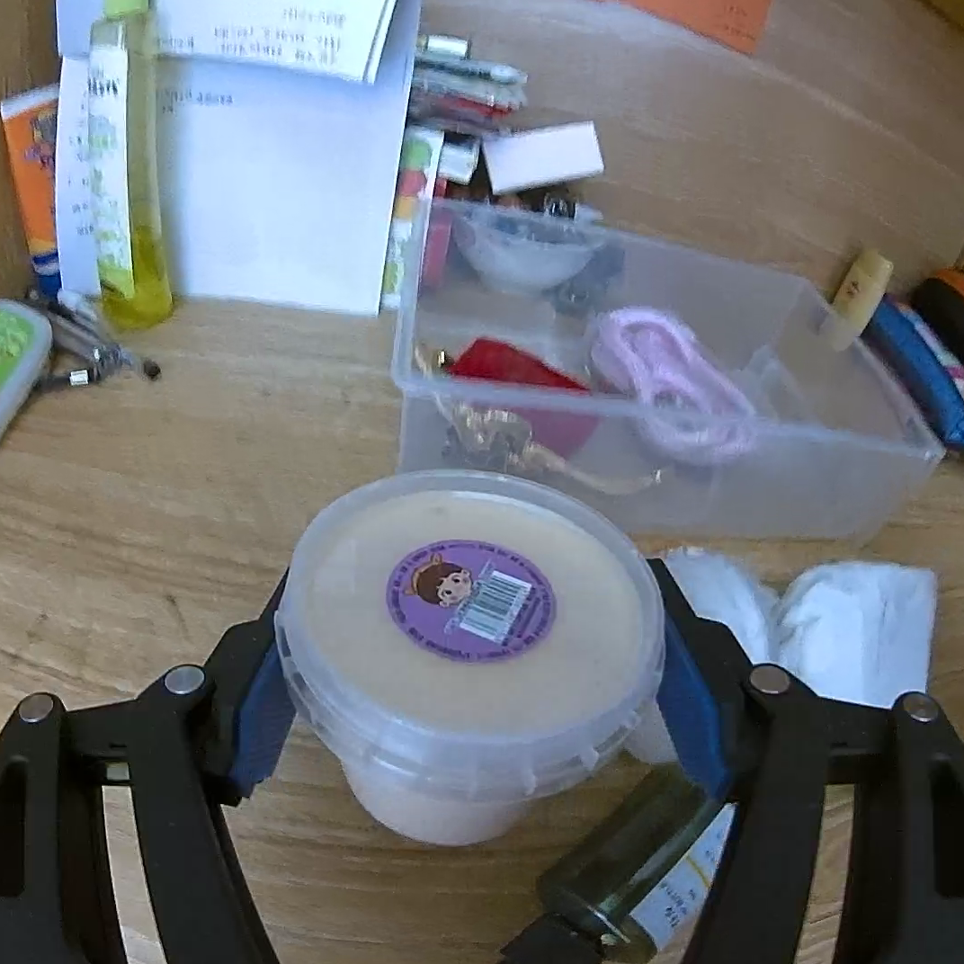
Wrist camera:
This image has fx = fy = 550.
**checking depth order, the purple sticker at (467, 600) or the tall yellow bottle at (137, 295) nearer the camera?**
The purple sticker

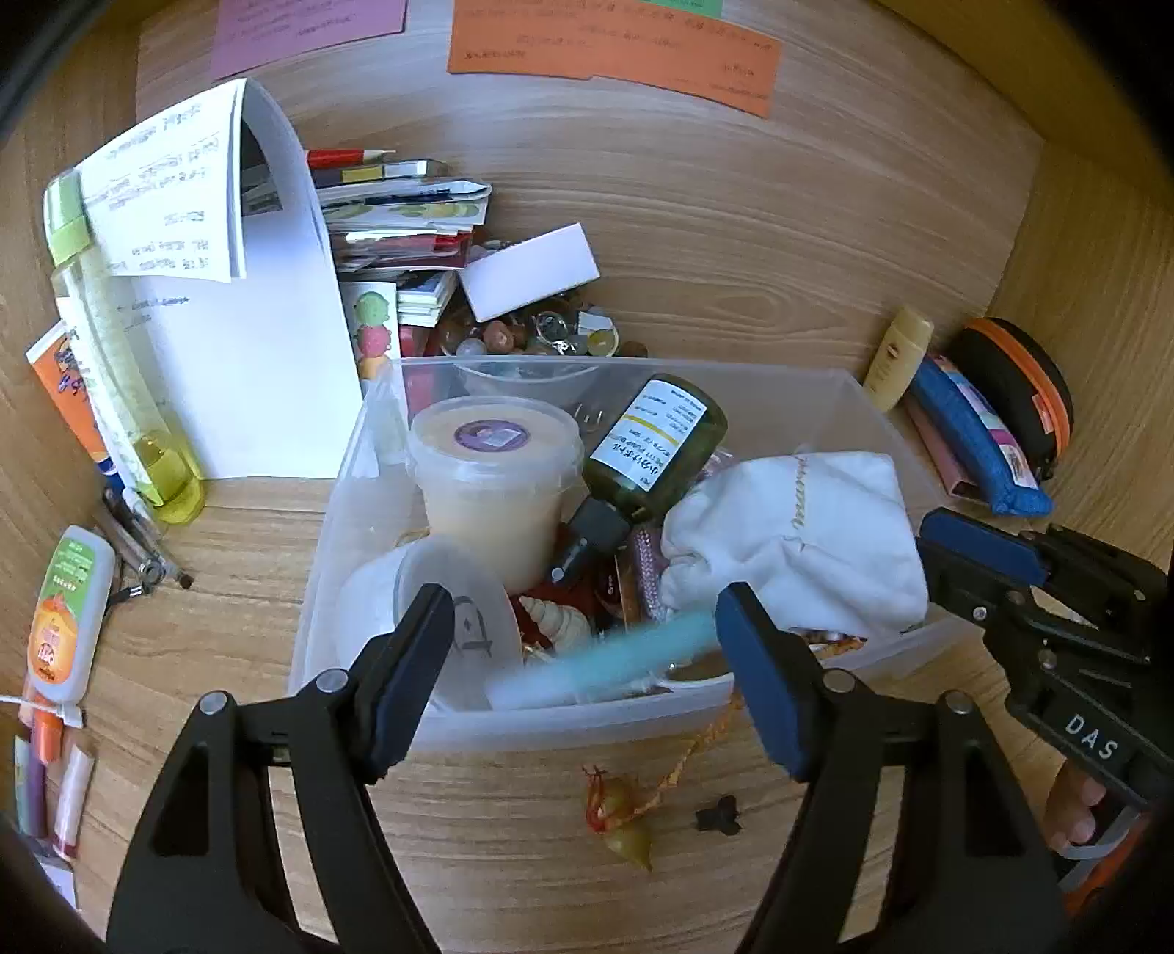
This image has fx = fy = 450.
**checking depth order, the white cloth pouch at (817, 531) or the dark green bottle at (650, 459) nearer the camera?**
The white cloth pouch

